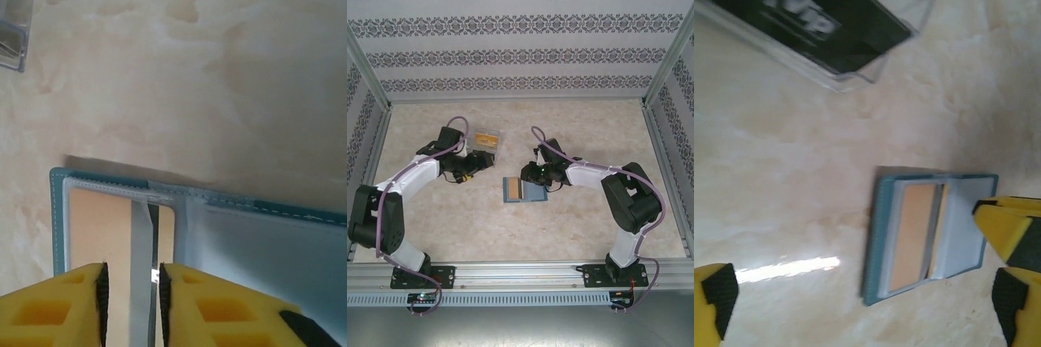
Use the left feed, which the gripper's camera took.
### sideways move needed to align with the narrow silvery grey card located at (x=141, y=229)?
0.003 m to the right

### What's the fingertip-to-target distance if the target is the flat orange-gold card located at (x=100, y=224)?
~0.048 m

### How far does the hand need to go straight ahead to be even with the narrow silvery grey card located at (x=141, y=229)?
~0.032 m

